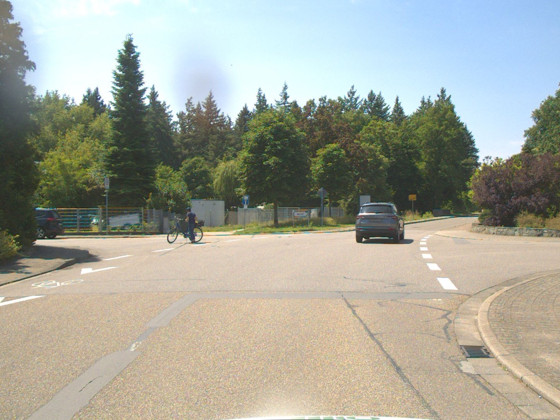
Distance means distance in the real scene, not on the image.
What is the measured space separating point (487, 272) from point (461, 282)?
1732mm

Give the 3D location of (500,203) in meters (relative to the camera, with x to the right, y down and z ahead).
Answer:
(12.54, -0.32, 31.63)

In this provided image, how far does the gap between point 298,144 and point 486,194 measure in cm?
1779

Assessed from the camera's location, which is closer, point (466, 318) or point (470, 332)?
point (470, 332)

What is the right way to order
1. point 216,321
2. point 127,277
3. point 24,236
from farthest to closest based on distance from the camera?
point 24,236 → point 127,277 → point 216,321

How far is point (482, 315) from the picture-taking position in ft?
26.3

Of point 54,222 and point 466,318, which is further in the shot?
point 54,222

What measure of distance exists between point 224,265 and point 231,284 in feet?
11.5

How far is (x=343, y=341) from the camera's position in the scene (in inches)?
257

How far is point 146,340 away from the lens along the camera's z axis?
6654mm

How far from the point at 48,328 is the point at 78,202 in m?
35.3

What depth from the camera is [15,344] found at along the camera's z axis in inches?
265

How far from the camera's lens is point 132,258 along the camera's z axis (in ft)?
58.7

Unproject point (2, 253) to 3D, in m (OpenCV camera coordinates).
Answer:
(-7.42, 1.10, 15.48)

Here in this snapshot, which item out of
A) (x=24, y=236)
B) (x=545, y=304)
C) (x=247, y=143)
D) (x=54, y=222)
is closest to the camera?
(x=545, y=304)

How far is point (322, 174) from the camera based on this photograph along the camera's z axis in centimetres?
5001

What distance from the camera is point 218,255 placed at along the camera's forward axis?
697 inches

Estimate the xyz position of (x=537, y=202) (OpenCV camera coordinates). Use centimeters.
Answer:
(1411, -42, 3038)

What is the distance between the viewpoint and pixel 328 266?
14026 millimetres

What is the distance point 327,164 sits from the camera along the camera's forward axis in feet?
164

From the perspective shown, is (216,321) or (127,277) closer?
(216,321)

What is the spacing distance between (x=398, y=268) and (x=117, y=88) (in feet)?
112

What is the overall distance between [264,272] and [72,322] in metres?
5.59
